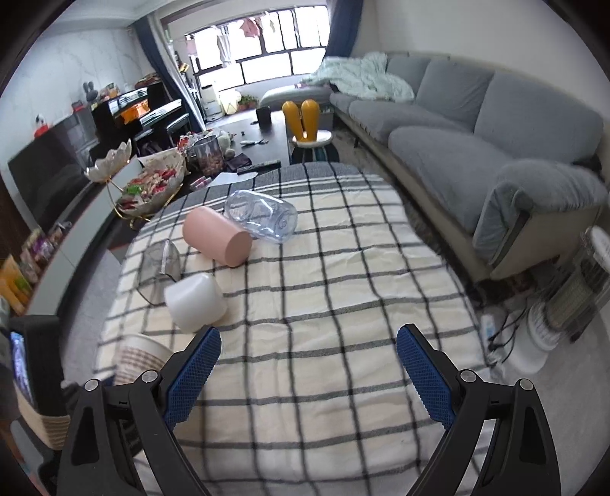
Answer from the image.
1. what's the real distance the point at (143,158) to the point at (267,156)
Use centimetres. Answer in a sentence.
Measured in 3D, the distance from the point at (143,158) to the point at (267,156) is 50.8 cm.
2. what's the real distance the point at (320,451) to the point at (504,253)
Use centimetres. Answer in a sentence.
Measured in 3D, the distance from the point at (320,451) to the point at (504,253) is 62.2 cm.
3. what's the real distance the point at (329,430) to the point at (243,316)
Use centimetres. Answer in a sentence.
Measured in 3D, the distance from the point at (329,430) to the point at (243,316) is 17.6 cm.
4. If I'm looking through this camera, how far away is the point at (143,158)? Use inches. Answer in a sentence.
The depth of the point at (143,158) is 26.6 in.
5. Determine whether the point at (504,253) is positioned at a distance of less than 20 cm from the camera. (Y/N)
N.
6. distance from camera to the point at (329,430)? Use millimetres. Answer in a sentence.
From where the picture was taken, the point at (329,430) is about 191 mm away.
